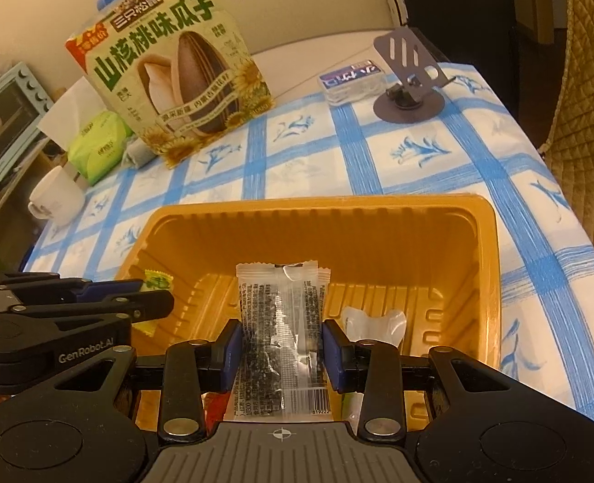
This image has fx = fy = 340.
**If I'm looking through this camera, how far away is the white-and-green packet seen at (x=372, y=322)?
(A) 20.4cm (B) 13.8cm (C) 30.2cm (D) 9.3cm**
A

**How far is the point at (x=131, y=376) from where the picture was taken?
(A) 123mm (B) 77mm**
B

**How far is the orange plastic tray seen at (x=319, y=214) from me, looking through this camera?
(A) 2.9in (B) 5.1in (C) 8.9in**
C

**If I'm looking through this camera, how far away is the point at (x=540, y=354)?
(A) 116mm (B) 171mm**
B

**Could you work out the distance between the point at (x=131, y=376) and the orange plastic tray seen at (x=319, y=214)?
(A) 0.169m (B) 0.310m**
A

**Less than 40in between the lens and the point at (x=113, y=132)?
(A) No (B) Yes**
B

